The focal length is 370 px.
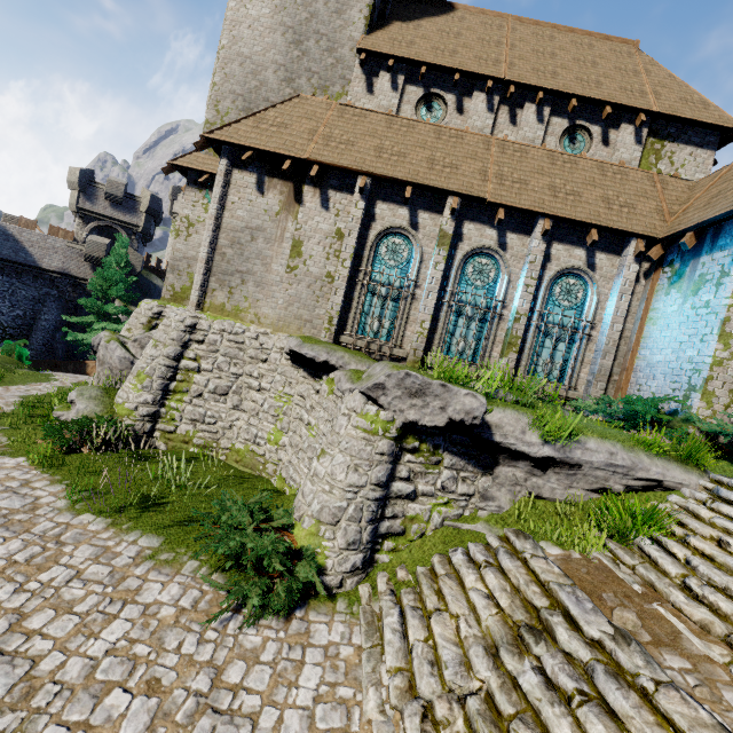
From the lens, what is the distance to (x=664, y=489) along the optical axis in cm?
759

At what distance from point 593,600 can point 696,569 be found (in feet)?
6.12

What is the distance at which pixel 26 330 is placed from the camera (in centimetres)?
2880

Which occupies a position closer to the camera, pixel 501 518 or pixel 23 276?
pixel 501 518

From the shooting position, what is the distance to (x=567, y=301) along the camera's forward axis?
12.3 m

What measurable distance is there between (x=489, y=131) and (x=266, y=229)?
9953 millimetres

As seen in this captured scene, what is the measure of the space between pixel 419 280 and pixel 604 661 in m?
10.4

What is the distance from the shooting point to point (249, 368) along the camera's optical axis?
1223 centimetres

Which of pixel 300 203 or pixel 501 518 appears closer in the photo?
pixel 501 518

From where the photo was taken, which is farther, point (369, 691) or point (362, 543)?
point (362, 543)

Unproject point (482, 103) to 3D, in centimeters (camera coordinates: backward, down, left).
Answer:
(-1479, -1061, -469)

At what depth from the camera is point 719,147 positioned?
15.1m

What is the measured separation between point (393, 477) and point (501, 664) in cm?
342

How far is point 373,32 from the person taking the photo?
15398mm

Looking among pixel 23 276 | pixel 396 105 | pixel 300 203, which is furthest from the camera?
pixel 23 276

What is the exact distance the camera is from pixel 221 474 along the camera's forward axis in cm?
1045

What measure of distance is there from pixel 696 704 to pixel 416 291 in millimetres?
10718

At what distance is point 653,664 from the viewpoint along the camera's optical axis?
421cm

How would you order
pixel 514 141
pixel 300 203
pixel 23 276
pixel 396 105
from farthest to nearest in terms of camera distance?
1. pixel 23 276
2. pixel 396 105
3. pixel 514 141
4. pixel 300 203

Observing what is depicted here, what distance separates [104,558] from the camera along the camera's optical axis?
6.27 meters

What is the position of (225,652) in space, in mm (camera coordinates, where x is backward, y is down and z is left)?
(-5152, 4017, 1988)

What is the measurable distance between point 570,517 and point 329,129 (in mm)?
13677

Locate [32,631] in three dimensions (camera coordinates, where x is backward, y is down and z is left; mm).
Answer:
(-4824, 3490, 4395)
